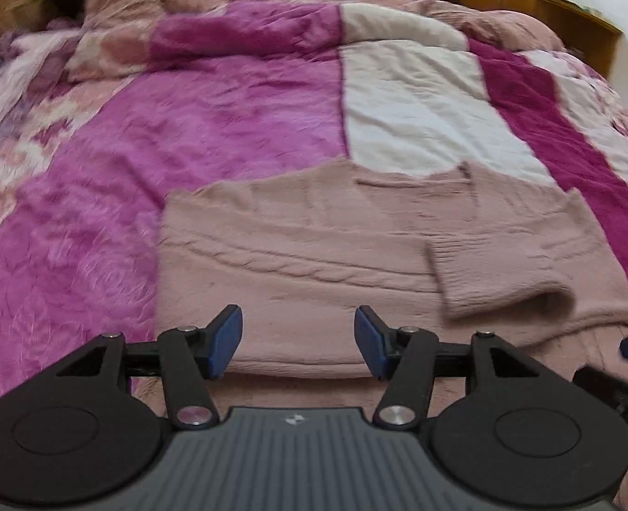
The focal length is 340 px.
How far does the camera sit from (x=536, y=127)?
0.470 meters

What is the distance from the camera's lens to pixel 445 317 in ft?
0.727

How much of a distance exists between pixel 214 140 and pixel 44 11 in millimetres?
1333

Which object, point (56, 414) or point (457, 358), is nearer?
point (56, 414)

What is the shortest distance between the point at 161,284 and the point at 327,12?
637 mm

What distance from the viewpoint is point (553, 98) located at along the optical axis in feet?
1.691

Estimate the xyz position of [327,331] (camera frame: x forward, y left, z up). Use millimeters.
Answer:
(215, -8, -48)

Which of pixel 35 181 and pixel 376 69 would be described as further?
pixel 376 69

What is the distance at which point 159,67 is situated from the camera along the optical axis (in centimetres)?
56.7

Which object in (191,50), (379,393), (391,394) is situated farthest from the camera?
(191,50)

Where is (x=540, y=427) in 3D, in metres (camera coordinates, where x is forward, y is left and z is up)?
(0.051, -0.045, -0.035)

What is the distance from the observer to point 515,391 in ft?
0.207

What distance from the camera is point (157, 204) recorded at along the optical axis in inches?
12.04

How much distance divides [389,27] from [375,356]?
2.268 feet

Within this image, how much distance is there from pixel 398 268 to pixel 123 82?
62.9 centimetres

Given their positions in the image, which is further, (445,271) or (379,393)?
(445,271)

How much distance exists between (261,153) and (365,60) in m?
0.358

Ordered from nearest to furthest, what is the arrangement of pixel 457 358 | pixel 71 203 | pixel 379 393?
1. pixel 457 358
2. pixel 379 393
3. pixel 71 203

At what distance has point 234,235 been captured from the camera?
0.877ft

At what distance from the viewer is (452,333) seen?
0.701 feet

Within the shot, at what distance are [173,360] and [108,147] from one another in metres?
0.411

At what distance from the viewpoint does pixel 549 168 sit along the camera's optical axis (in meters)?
0.384

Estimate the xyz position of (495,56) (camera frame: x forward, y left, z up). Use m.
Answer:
(0.556, -0.387, 0.405)
